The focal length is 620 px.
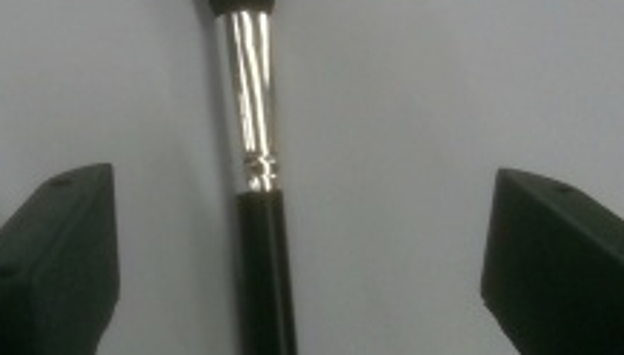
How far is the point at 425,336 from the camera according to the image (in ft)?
0.628

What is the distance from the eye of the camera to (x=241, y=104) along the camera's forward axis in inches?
6.42

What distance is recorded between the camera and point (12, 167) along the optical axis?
139 millimetres

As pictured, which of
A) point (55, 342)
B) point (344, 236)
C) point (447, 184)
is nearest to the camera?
point (55, 342)

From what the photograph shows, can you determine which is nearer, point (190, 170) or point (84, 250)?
point (84, 250)

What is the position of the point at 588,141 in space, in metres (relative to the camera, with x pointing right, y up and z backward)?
(0.099, 0.013, -0.236)

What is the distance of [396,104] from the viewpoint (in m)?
0.195

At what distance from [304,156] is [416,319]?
60 millimetres

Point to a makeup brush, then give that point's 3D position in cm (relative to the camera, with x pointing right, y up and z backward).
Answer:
(261,176), at (-1.3, 0.0, -16.1)

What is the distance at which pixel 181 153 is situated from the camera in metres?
0.160

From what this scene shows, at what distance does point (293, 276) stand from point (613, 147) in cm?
14.1

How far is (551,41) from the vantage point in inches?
9.16

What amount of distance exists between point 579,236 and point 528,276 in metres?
0.014

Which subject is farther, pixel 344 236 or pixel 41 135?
pixel 344 236

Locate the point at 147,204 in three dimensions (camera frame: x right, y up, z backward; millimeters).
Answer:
(-42, -7, -154)

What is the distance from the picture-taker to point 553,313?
8.9 centimetres

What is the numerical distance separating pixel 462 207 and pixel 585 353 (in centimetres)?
12.3

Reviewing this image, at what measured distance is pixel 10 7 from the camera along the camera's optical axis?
14.2cm
